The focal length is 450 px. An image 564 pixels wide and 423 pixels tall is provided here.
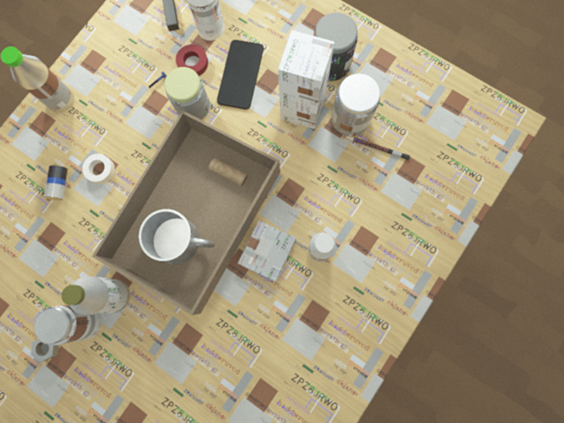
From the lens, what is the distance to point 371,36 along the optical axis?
90.8cm

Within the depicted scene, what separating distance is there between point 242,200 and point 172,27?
1.271 ft

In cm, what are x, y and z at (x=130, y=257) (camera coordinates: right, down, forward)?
(-28.1, 8.4, 82.7)

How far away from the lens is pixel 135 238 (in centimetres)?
83.3

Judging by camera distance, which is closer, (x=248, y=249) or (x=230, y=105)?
(x=248, y=249)

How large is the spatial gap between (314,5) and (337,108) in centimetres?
27.9

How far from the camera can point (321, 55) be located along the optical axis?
69.0 cm

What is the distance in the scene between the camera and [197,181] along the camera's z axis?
2.798 feet

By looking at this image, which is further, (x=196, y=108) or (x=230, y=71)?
(x=230, y=71)

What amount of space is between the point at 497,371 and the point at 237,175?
3.602ft

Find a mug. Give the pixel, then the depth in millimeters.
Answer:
(170, 237), 829 millimeters

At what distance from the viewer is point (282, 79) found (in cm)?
71.5

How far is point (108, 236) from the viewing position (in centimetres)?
76.8

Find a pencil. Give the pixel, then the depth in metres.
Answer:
[379, 147], 0.853 metres

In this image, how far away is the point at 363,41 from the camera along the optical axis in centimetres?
90.6

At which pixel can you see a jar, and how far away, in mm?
[355,104], 759 mm

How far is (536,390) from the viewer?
4.583 feet

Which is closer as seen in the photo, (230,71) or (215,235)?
(215,235)

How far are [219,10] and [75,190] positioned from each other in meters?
0.442

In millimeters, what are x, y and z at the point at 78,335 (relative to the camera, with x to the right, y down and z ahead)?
(-331, 202, 726)
